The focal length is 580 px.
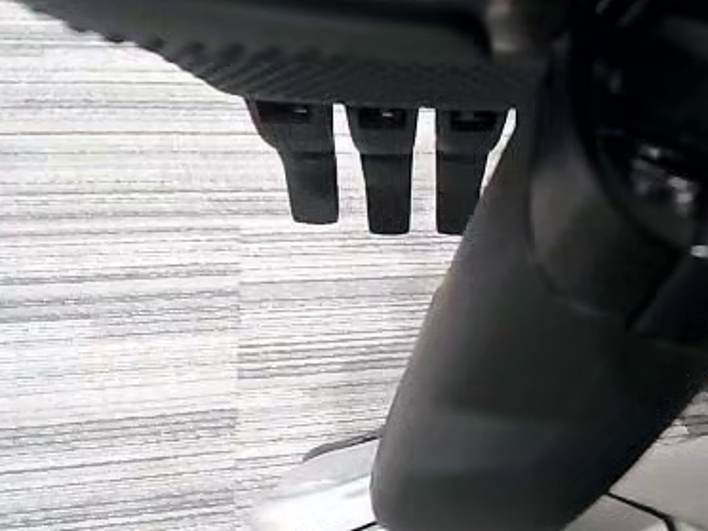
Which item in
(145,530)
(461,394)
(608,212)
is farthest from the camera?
(145,530)

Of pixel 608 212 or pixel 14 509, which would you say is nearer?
pixel 608 212

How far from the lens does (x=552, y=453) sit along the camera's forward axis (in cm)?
7.3

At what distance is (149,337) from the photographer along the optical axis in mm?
630

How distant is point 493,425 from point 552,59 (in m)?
0.046

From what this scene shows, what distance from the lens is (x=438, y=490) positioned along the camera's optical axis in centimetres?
8.9

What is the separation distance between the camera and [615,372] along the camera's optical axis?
0.062 metres

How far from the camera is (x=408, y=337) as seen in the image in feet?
2.031

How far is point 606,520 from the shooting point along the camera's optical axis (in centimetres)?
9.1

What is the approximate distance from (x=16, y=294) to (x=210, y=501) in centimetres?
29.2

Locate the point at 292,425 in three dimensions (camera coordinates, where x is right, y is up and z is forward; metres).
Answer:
(-0.061, -0.164, 0.596)

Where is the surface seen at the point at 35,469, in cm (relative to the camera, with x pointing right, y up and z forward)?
(-30.3, -19.8, 60.1)

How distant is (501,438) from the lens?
0.247 feet

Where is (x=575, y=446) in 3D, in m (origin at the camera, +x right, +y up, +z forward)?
(0.029, -0.023, 0.071)

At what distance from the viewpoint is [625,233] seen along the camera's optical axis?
2.01 inches

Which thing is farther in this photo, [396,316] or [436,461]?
[396,316]

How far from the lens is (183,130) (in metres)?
0.707

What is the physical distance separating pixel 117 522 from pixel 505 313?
24.43 inches

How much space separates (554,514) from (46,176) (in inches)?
28.20

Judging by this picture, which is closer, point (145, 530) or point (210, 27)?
point (210, 27)

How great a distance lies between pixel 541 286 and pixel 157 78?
0.746 meters

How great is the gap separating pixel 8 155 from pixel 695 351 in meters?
0.767

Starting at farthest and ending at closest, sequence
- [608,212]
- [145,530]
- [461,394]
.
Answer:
[145,530]
[461,394]
[608,212]
